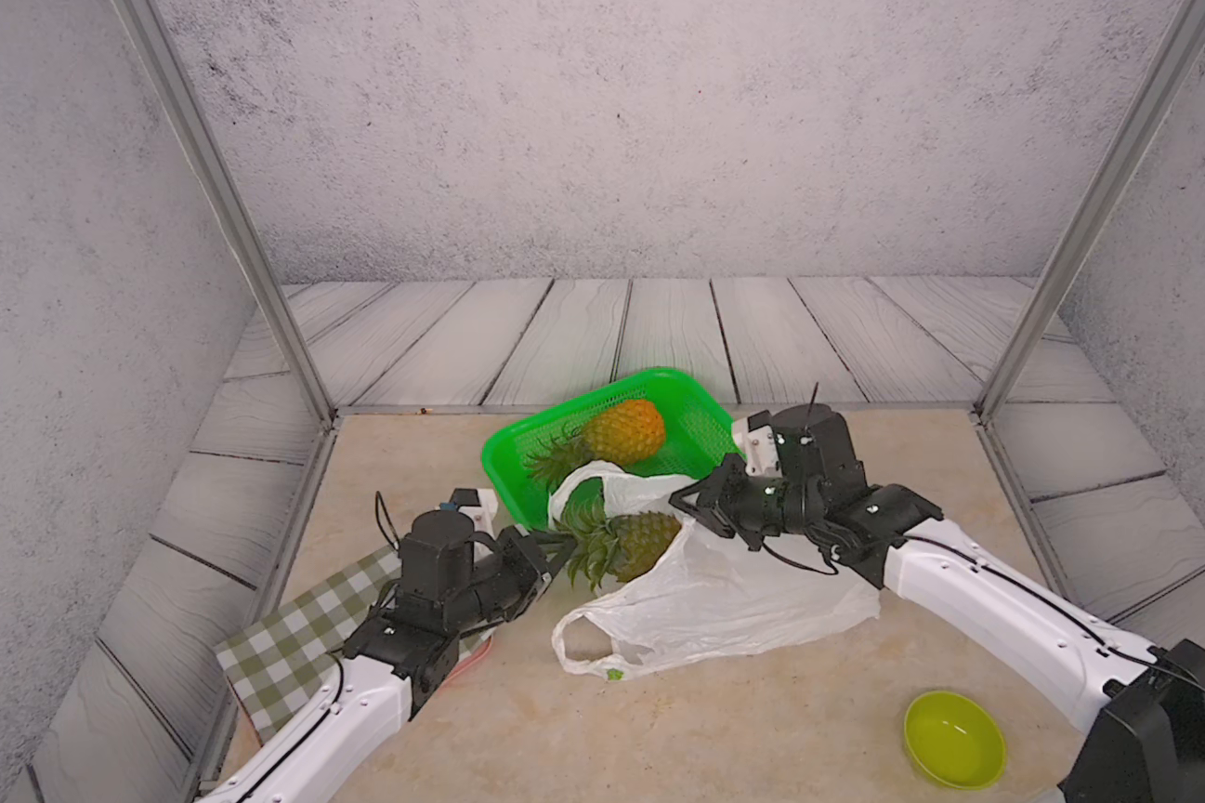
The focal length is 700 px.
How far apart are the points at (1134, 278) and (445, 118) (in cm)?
92.1
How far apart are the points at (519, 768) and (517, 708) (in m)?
0.072
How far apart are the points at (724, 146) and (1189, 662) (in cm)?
75.8
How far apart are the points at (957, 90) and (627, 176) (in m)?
0.425
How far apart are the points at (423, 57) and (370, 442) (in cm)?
61.8
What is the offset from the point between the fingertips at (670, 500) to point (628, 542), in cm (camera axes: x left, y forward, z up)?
4.7, 2.6, -5.1
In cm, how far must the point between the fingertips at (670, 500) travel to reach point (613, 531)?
7.7
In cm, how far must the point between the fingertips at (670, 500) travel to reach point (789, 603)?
18.4
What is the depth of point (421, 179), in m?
0.959
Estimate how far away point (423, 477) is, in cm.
115.6
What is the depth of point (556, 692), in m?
0.911
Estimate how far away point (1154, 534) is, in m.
0.898
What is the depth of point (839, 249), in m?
1.045
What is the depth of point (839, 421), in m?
0.619
